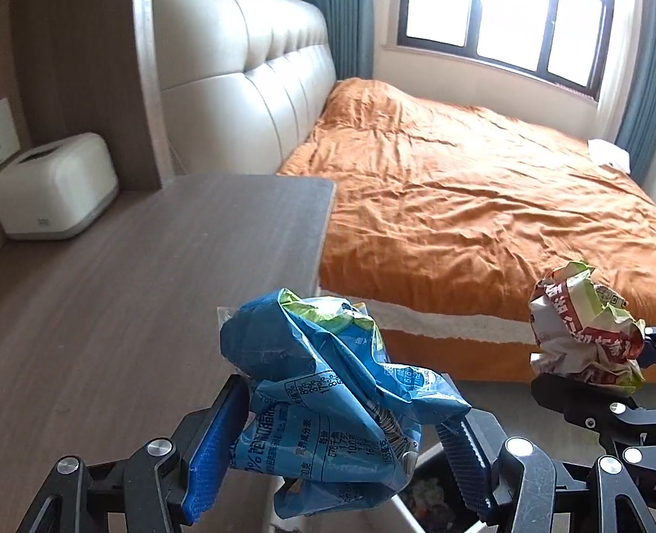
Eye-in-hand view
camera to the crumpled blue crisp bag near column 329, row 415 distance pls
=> 8.6 cm.
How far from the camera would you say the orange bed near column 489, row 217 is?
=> 84.0 cm.
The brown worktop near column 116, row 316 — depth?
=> 21.4 cm.
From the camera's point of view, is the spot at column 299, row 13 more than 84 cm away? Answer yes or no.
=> Yes.
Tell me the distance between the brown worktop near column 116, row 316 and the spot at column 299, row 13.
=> 135.8 cm.
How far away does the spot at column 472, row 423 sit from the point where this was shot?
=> 8.0 cm.
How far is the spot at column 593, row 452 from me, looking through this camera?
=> 75.7 cm.
